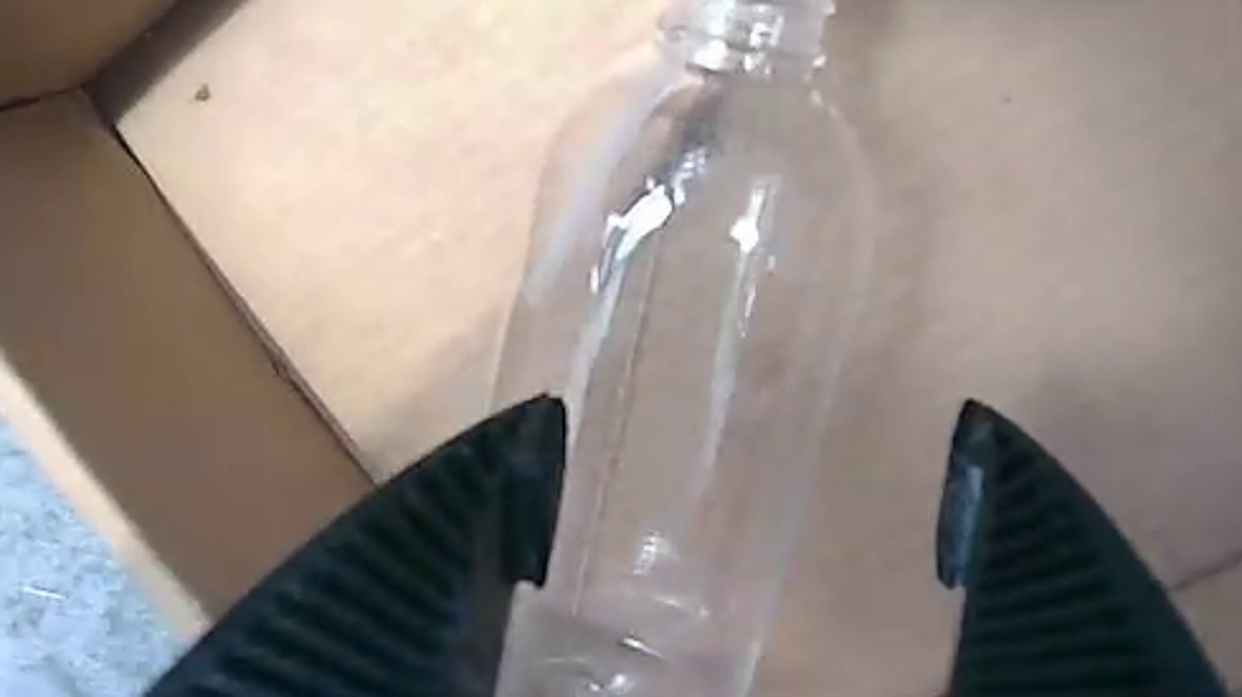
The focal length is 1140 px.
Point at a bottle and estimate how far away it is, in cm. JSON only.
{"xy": [693, 285], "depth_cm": 15.9}
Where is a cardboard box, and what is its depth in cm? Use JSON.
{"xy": [191, 163], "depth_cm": 16.8}
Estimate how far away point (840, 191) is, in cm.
15.1
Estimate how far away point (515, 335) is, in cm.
16.7
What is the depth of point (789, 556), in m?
0.169
